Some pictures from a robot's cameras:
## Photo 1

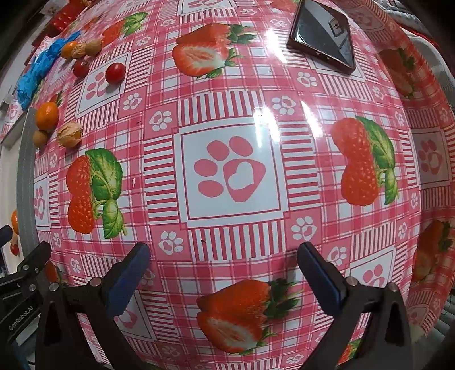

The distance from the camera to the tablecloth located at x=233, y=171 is 120 mm.
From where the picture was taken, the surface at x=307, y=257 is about 92 mm away.
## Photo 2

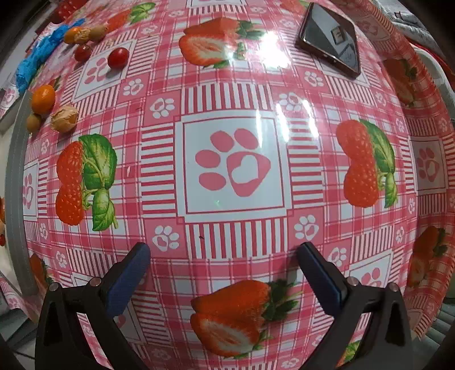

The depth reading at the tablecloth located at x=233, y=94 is 114 mm.
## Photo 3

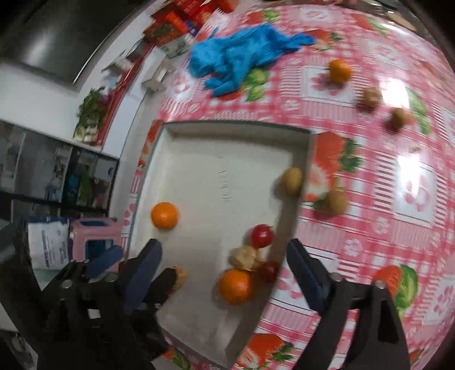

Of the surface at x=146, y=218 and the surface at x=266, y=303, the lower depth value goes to the surface at x=266, y=303.
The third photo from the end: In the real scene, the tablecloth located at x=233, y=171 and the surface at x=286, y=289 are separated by 100 mm, point to point.
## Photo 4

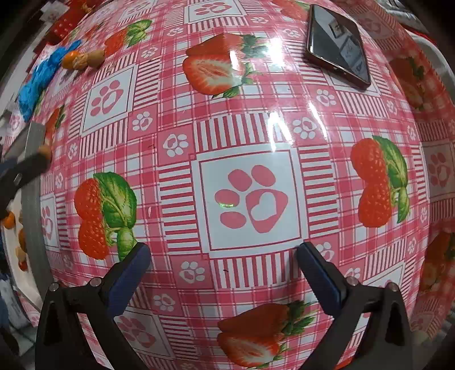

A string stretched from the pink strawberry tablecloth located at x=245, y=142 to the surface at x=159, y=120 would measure 70 mm.
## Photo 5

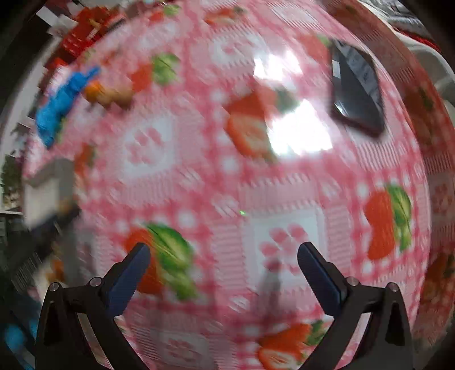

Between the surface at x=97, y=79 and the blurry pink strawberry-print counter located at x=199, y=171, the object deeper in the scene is the surface at x=97, y=79.
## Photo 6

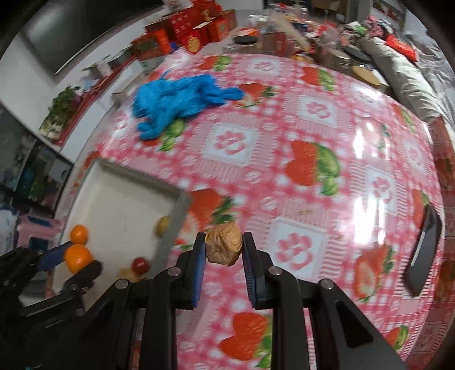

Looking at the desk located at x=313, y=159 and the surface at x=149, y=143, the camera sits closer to the desk located at x=313, y=159.
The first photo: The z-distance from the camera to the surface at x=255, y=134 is 120 mm.
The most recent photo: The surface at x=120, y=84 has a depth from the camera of 1155 mm.
